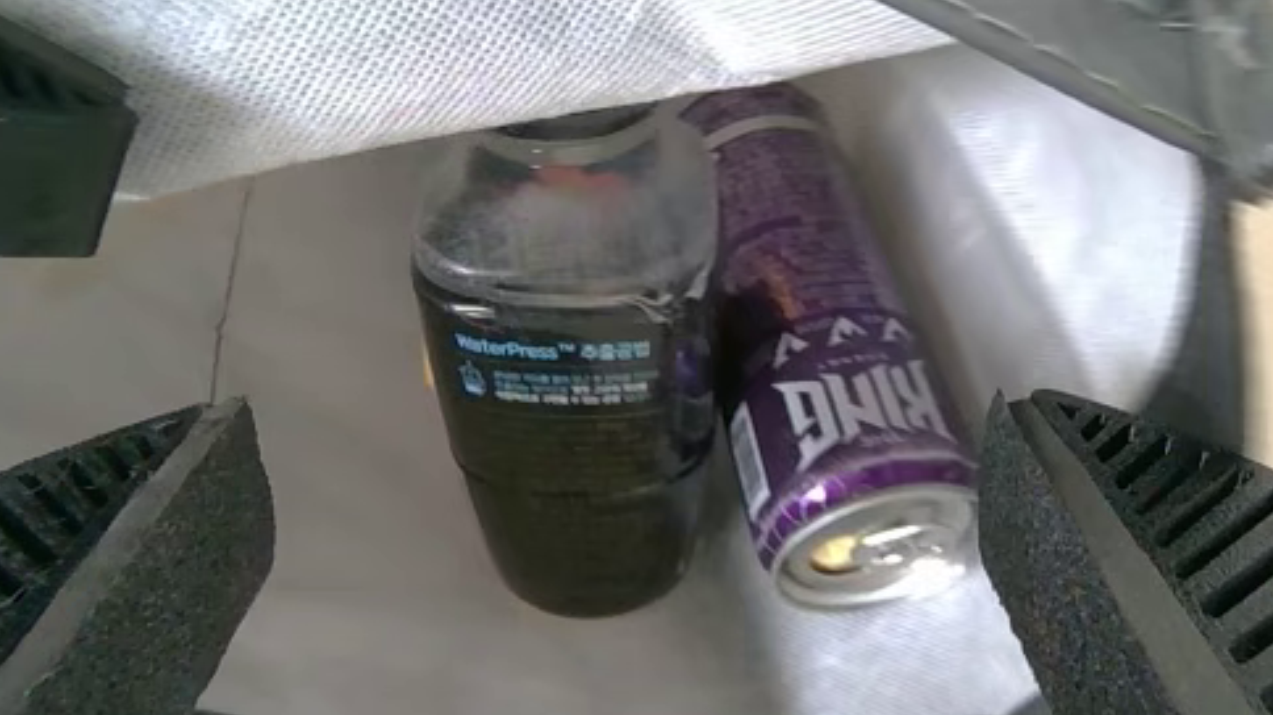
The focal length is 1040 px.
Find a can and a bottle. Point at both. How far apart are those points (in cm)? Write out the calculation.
Can: at (858, 477), depth ≈ 22.2 cm
Bottle: at (566, 230), depth ≈ 20.3 cm
Offset in the image plane ≈ 7.9 cm
Depth offset = 22.2 - 20.3 = 1.9 cm
Straight-line distance = √(offset in the image plane² + depth offset²) = √(7.9² + 1.9²) = 8.1 cm
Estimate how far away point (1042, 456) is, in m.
0.099
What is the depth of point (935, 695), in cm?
25.1
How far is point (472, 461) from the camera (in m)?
0.241
